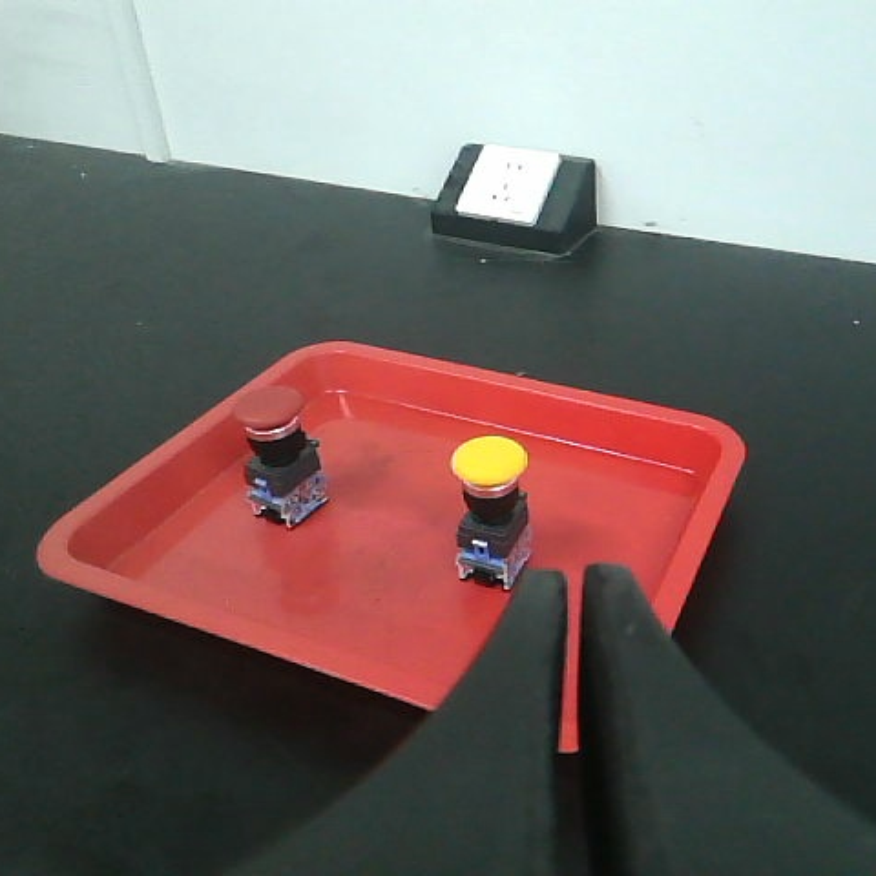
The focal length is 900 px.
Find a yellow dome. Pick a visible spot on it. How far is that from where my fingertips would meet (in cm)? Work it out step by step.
Where the fingertips would meet: pixel (574, 636), depth ≈ 12.0 cm
Yellow dome: pixel (490, 460), depth ≈ 45.3 cm
Ahead = object depth − fingertip depth = 45.3 − 12.0 = 33.3 cm
Right of the fingertips ≈ -4.2 cm
Down from the fingertips ≈ -0.5 cm
Total distance = √(ahead² + right² + down²) = √(33.3² + (-4.2)² + (-0.5)²) = 33.6 cm
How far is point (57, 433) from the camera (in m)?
0.62
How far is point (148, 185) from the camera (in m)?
1.04
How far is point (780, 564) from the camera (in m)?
0.50
